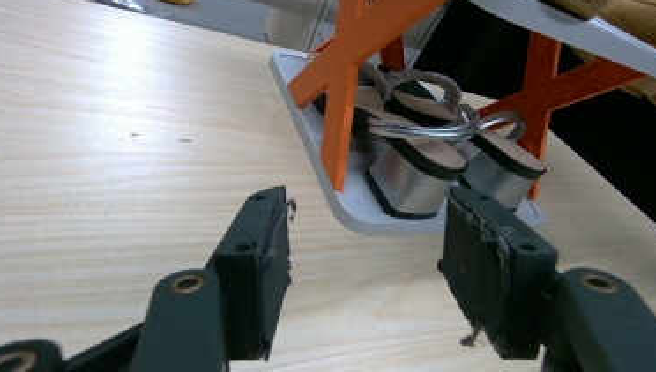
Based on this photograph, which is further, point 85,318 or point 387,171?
point 387,171

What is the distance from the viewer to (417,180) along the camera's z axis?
0.27 m

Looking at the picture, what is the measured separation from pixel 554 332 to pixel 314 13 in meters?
1.82

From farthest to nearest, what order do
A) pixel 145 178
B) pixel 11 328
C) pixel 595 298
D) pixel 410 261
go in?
1. pixel 410 261
2. pixel 145 178
3. pixel 11 328
4. pixel 595 298

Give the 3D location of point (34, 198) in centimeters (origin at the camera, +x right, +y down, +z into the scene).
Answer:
(-15.3, 0.6, 20.2)

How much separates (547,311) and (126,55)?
365 mm

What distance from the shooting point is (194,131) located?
0.29 meters

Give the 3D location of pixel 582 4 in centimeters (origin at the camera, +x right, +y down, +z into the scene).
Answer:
(12.7, -9.0, 18.6)

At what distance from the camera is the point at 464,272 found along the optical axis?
0.302ft

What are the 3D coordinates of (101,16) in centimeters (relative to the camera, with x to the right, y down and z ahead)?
(-21.3, -15.9, 36.3)

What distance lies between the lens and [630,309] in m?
0.06

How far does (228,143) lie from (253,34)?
2069 mm

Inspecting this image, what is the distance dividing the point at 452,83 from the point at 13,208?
417 millimetres

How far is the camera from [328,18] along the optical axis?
173.5 centimetres

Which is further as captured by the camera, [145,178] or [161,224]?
[145,178]

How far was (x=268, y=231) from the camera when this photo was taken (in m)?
0.08

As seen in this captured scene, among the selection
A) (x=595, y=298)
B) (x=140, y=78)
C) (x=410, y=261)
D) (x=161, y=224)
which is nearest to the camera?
(x=595, y=298)

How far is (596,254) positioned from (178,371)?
0.46m

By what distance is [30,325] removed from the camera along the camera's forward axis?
0.16 metres

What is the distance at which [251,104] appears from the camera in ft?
1.15

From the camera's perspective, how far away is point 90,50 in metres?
0.32

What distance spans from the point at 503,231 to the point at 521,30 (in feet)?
5.06

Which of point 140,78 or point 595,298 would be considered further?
point 140,78
